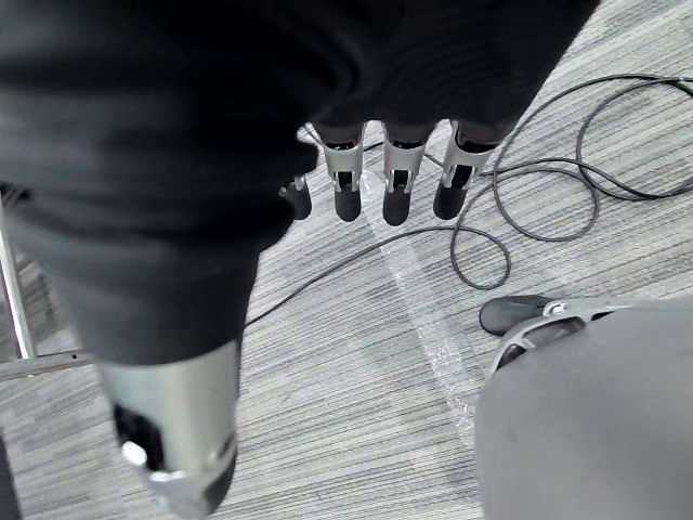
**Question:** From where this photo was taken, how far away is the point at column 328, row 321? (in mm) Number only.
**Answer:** 656

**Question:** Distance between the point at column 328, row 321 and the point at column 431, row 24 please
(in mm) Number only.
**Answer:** 609

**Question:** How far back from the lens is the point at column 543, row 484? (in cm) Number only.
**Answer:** 16.5

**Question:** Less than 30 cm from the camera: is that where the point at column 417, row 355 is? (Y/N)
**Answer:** N

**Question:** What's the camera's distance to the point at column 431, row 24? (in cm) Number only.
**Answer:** 6.7

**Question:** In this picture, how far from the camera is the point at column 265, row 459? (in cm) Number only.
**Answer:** 69.4

